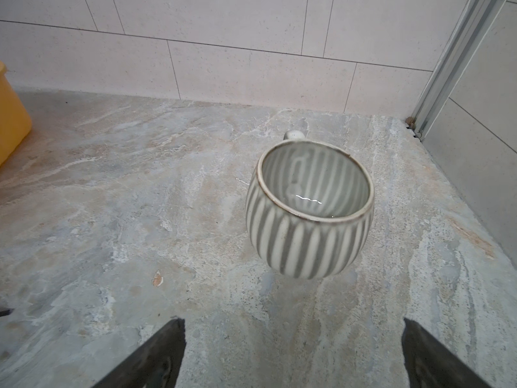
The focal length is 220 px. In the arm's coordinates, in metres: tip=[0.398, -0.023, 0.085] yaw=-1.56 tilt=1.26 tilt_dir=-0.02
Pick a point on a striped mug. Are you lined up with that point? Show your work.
Striped mug: at (309, 197)
Where the gripper would land if lowered vertically: (277, 372)
Error right in the image ≈ 0.023 m
Error up in the image ≈ 0.120 m
Image right, in the arm's axes = (cos(yaw), sin(yaw)) = (cos(-1.56), sin(-1.56)) = (0.011, -1.000)
Image up, in the arm's axes = (-sin(yaw), cos(yaw)) = (1.000, 0.011)
Move = error right × image right + error up × image up = 0.023 × (0.011, -1.000) + 0.120 × (1.000, 0.011) = (0.120, -0.022) m
Target = tip + move = (0.398, -0.023) + (0.120, -0.022) = (0.518, -0.045) m
Distance to move = √(0.120² + (-0.022)²) = 0.122 m
Lined up (within 0.02 m)? 0.122 ≥ 0.02, so no
